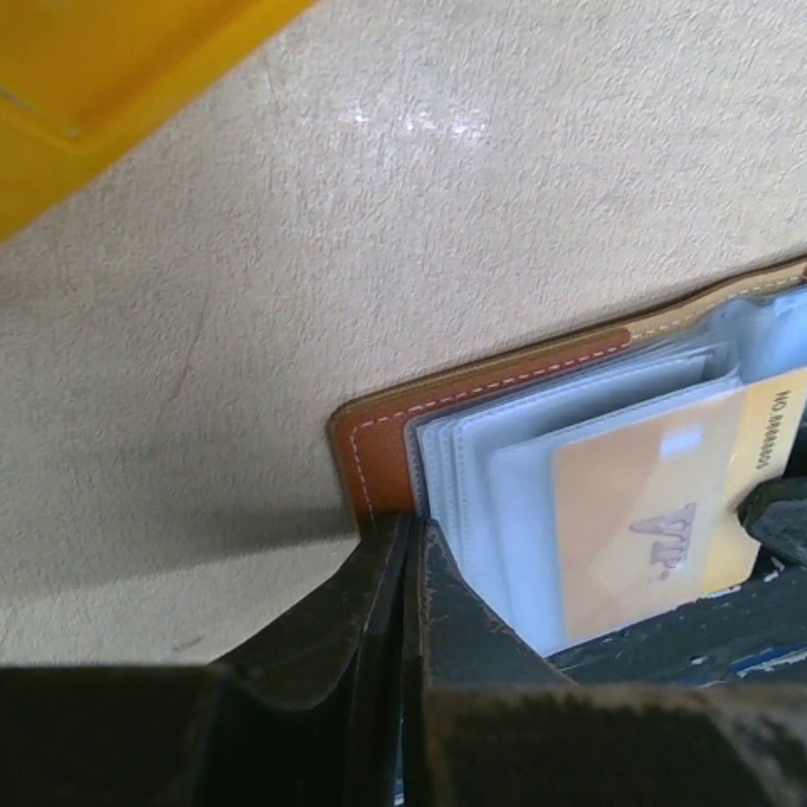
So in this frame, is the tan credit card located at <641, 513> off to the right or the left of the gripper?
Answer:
Right.
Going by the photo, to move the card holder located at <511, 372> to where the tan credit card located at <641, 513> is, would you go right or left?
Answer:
Right.
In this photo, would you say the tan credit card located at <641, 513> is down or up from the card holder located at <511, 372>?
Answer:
Down.
